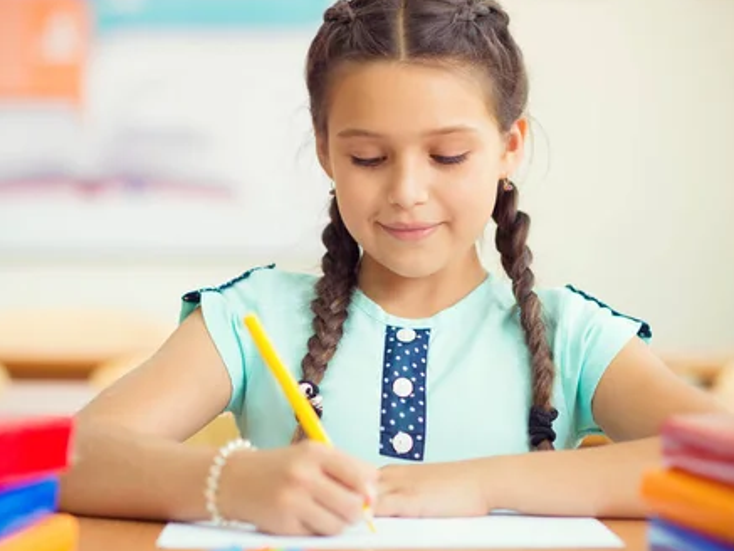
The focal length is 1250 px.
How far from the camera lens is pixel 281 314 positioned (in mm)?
1473

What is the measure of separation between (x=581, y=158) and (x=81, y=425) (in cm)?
267

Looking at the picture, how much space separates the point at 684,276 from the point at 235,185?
4.37 ft

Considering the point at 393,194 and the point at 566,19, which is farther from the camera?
the point at 566,19

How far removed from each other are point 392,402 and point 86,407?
35 cm

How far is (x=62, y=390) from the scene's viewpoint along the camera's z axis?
9.75 feet

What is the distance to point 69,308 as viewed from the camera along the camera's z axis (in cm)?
361

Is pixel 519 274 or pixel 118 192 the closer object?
pixel 519 274

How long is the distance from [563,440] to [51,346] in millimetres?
2345

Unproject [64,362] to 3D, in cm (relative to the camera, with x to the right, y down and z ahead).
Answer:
(-80, 23, 332)

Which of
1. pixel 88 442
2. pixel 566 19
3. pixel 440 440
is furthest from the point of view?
pixel 566 19

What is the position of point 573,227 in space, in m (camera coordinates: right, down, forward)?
(0.60, -0.14, 3.65)

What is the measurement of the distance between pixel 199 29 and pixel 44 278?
2.81ft

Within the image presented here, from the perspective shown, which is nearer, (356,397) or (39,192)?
(356,397)

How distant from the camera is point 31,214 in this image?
3676 millimetres

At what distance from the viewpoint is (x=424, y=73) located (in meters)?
1.32

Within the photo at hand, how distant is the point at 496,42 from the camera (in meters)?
1.42

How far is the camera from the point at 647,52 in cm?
362

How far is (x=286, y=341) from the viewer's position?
57.5 inches

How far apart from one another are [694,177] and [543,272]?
0.51 meters

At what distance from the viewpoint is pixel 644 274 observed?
143 inches

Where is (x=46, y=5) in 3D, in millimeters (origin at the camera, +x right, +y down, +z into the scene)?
(-936, -786, 3647)

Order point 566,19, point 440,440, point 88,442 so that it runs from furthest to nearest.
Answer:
point 566,19, point 440,440, point 88,442
